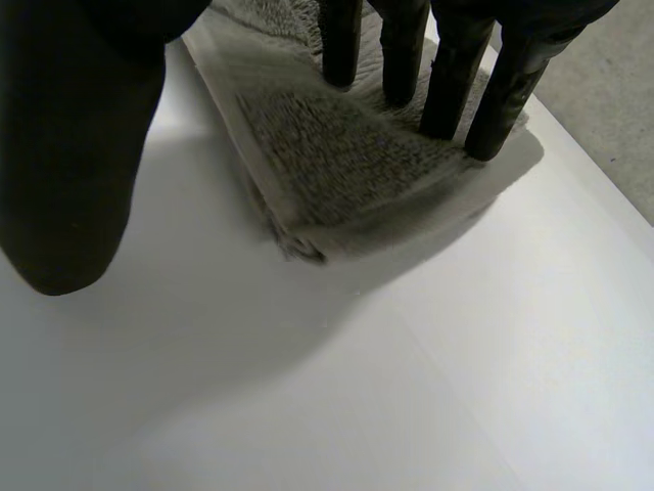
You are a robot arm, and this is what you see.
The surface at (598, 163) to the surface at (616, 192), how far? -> 6.0cm
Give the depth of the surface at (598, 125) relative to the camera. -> 53.5cm
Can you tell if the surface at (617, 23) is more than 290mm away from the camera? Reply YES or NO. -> YES
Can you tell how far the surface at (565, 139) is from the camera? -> 51.6cm
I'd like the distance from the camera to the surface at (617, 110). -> 51.9cm
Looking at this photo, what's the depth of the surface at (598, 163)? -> 54.8cm
